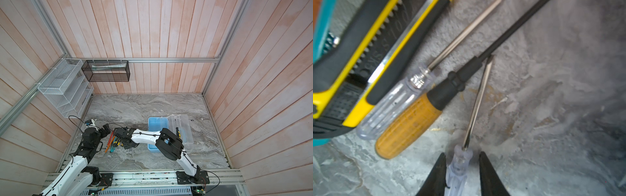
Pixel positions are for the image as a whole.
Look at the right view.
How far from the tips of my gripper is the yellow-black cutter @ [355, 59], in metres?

~0.10m.

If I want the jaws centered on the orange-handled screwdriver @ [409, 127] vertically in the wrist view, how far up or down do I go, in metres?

Up by 0.04m.

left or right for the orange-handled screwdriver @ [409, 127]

Left.

